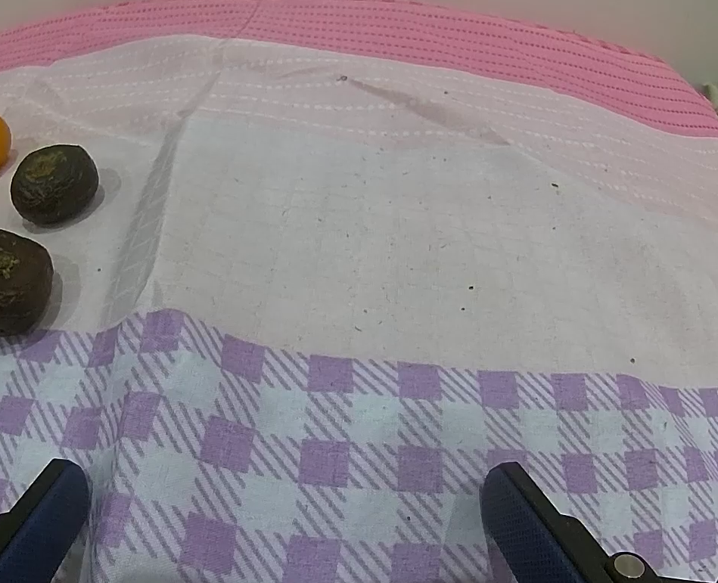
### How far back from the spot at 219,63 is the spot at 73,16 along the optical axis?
Approximately 0.092 meters

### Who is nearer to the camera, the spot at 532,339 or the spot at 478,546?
The spot at 478,546

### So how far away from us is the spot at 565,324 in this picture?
Approximately 0.154 meters

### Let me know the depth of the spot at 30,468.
Approximately 0.096 meters

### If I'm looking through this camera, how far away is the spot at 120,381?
Approximately 0.105 meters

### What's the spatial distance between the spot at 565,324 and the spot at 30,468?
Approximately 0.175 meters

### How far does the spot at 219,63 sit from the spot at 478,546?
Approximately 0.274 meters

